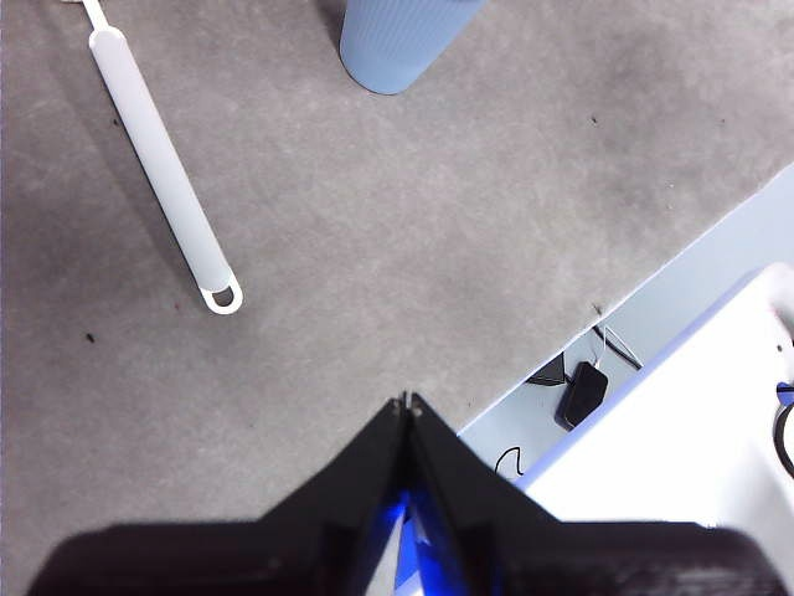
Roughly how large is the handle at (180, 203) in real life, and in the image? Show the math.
Actual span ≈ 16.4 cm
Opposite edges: (100, 29), (230, 312)
Apparent span = √((230 - 100)² + (312 - 29)²) = 311 px
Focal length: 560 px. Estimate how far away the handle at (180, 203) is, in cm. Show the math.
Distance = focal length · actual span / apparent span = 560 · 16.4 / 311 = 29.5 cm
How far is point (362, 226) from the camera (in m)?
0.353
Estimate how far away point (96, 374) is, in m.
0.277
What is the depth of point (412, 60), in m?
0.366
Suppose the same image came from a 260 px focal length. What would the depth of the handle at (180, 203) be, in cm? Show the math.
Distance = focal length · actual span / apparent span = 260 · 16.4 / 311 = 13.7 cm
